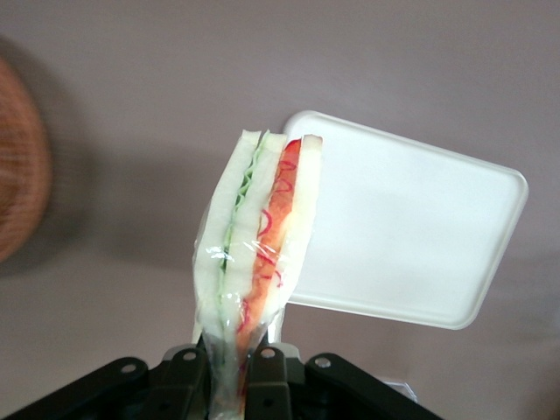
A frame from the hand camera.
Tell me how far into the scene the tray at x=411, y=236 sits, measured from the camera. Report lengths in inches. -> Looks like 19.8 in.
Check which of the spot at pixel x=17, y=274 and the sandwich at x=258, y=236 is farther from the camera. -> That would be the spot at pixel x=17, y=274.
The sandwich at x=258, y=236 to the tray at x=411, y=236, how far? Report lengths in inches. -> Roughly 16.1 in in a straight line.
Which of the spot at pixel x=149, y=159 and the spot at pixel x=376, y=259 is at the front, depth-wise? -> The nearer one is the spot at pixel x=149, y=159.
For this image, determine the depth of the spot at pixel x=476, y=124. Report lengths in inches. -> It's 18.6 in away.
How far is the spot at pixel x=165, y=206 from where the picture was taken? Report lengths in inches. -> About 17.4 in.
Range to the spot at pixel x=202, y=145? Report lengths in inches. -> 16.9 in or so.
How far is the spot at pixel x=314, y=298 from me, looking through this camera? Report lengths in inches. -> It's roughly 20.0 in from the lens.
